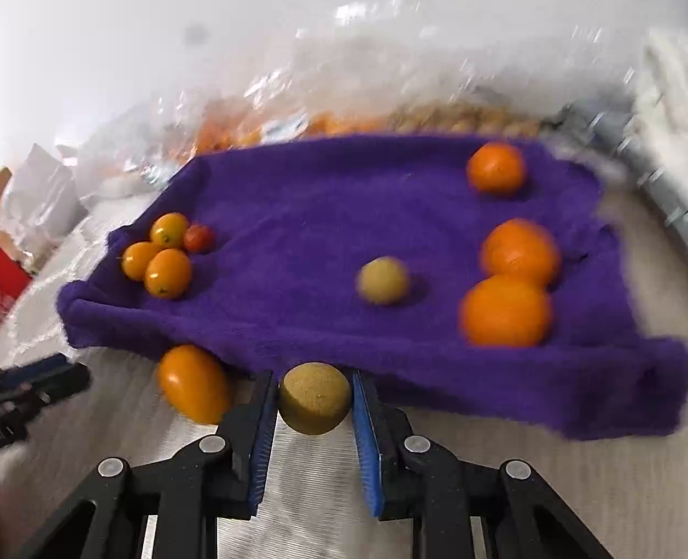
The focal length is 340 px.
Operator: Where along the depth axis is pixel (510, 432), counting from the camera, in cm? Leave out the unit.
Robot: 12.2
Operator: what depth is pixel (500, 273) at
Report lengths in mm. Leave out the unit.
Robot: 158
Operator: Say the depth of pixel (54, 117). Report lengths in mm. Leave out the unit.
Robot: 435
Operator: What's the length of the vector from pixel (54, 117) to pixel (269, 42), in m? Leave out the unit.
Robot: 0.496
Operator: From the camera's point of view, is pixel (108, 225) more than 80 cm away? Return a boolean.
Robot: False
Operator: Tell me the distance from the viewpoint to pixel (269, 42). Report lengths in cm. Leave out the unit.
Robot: 34.5
